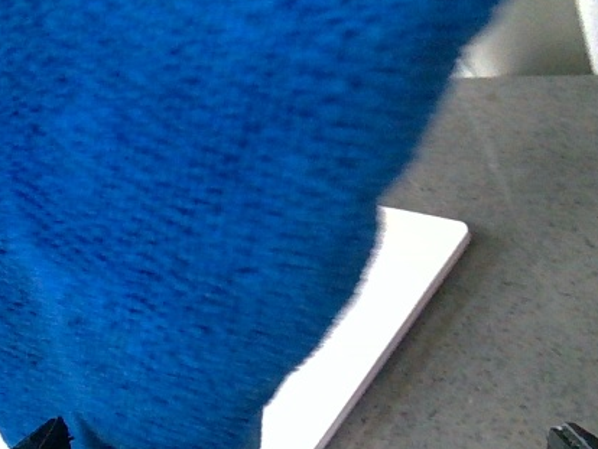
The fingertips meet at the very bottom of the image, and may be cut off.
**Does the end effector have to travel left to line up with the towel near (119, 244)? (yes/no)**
yes

